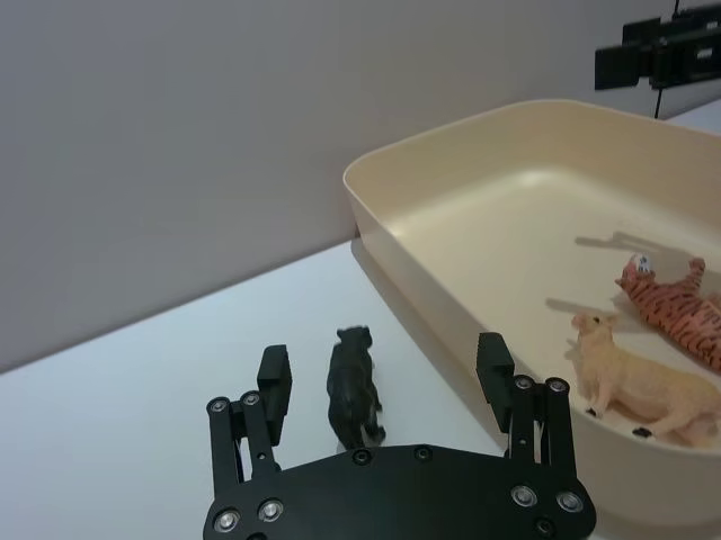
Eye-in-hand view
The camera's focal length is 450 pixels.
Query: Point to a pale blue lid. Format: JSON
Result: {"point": null}
Query: Do you have the box wall in sight? Format: JSON
Result: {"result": true}
Query: The small black panther toy and the spot at pixel (421, 494): which of them is farther from the lens? Format: JSON
Result: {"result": "small black panther toy"}
